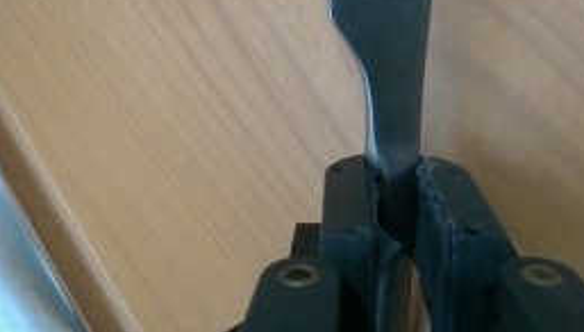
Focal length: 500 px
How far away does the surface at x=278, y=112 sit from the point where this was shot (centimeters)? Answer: Approximately 14 centimeters.
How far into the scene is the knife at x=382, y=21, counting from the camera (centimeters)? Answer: Around 8 centimeters.
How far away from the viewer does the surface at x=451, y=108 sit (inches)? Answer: Maybe 4 inches.
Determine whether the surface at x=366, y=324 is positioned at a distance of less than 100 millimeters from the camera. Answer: Yep.
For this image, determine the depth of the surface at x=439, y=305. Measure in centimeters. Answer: Somewhere near 7 centimeters.
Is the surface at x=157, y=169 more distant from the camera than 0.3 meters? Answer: Nope.
